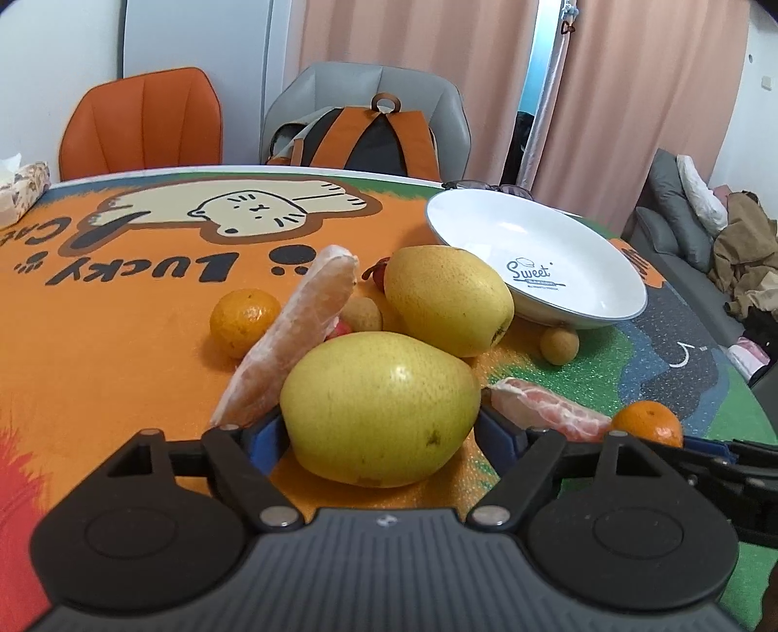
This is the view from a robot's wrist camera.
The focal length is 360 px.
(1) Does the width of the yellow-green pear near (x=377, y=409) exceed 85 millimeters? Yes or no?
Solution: no
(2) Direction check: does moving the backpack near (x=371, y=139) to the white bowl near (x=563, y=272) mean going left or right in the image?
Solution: right
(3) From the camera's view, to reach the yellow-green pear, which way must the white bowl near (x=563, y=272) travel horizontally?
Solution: left
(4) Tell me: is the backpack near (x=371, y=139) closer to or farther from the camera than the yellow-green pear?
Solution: farther
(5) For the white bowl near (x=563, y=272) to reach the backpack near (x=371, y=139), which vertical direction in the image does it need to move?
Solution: up
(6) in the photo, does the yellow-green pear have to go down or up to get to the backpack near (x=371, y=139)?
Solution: up
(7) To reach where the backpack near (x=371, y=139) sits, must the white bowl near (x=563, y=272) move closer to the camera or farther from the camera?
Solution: farther
